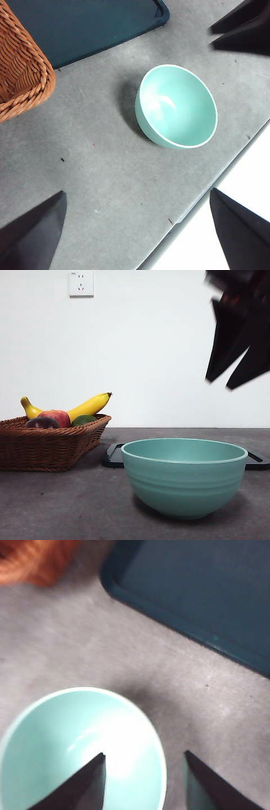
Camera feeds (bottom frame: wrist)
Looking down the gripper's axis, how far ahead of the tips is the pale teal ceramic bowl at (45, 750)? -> Approximately 10.2 cm.
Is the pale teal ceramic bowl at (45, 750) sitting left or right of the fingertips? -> For the pale teal ceramic bowl at (45, 750), it's left.
